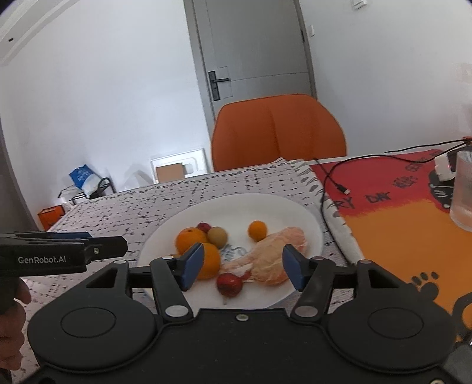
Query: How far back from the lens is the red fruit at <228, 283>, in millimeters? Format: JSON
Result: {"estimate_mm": 191}
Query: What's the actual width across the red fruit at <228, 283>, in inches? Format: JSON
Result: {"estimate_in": 1.0}
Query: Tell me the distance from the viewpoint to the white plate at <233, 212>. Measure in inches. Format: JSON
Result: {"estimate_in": 12.1}
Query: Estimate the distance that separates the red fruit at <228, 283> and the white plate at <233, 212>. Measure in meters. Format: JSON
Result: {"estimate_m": 0.129}
